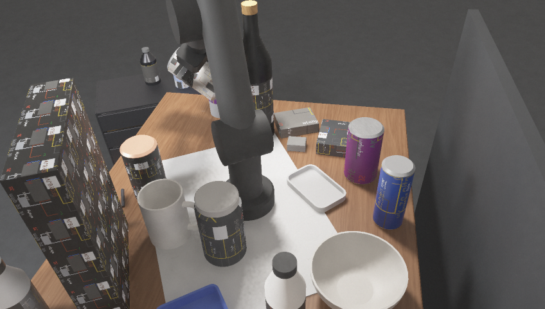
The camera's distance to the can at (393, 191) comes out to 0.684 m.
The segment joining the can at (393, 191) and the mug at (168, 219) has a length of 0.368 m.
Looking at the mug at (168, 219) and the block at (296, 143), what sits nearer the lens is the mug.
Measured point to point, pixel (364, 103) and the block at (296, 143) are 1.691 m apart.
